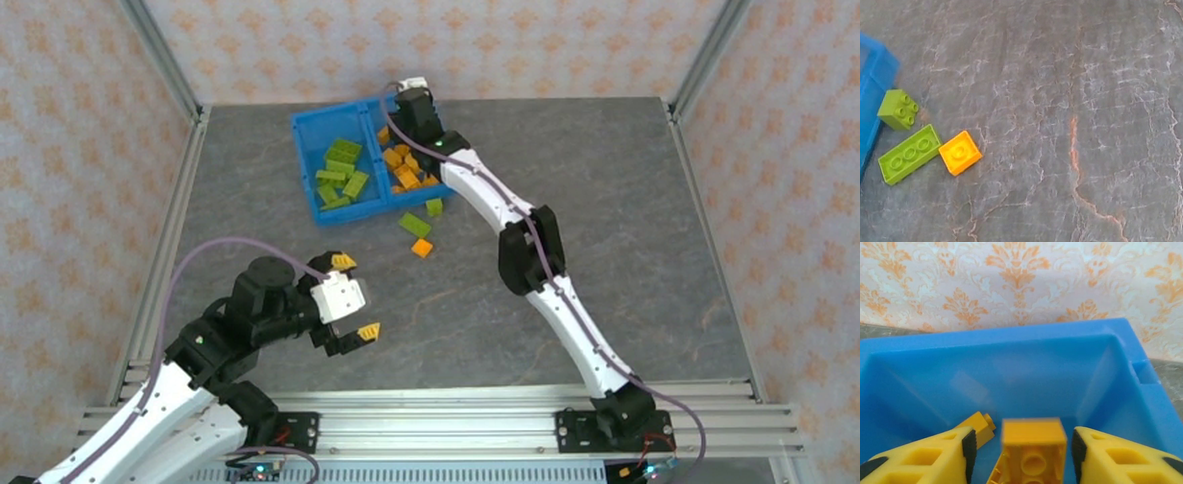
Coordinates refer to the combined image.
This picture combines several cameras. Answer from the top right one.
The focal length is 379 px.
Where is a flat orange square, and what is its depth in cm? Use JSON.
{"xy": [961, 153], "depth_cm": 35.1}
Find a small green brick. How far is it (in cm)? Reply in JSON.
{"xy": [900, 108], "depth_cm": 38.3}
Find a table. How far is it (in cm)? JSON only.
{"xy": [1137, 94], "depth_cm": 33.4}
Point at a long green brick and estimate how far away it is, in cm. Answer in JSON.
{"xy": [908, 153], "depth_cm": 37.2}
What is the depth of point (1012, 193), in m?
0.324
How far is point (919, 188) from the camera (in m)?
0.358
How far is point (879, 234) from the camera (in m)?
0.347
